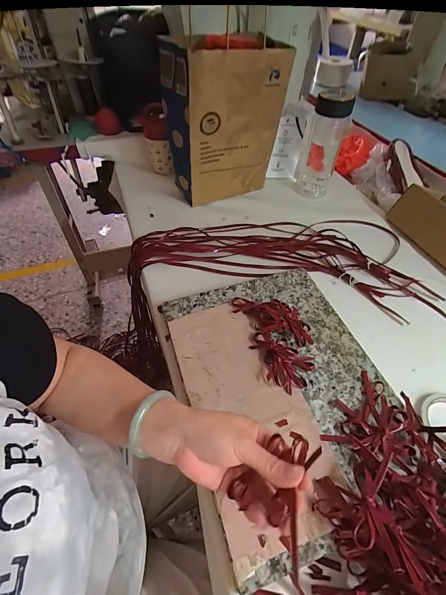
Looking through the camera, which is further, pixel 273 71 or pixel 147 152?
pixel 147 152

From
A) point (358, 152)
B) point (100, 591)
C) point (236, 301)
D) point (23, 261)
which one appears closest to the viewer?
point (100, 591)

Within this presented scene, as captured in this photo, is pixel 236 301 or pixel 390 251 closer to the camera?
pixel 236 301

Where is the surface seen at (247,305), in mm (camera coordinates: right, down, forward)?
(41, 14, 485)

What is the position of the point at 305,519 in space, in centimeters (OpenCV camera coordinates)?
(9.1, 24.2, 31.6)

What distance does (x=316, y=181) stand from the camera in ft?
2.654

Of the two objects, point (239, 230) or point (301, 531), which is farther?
point (239, 230)

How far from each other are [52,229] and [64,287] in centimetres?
48.8

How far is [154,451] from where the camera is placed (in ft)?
0.955

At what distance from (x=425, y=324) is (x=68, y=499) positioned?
560 mm

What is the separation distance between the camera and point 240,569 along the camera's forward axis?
0.949ft

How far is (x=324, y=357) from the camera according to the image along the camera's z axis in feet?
1.453

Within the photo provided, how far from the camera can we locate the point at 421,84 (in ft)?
3.610

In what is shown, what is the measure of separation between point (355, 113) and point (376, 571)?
4.660 ft

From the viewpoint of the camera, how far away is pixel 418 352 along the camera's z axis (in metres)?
0.476

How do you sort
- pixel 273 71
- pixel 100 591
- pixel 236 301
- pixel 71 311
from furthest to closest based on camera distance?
pixel 71 311 → pixel 273 71 → pixel 236 301 → pixel 100 591

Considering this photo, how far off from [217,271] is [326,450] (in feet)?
1.187

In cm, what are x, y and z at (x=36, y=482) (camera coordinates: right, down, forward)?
(-13.3, 13.2, 20.6)

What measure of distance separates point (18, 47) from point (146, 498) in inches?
43.70

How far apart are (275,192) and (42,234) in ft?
5.051

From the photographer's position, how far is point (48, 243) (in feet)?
5.503

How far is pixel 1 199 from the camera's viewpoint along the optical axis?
188.3 cm

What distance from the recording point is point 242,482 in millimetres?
284
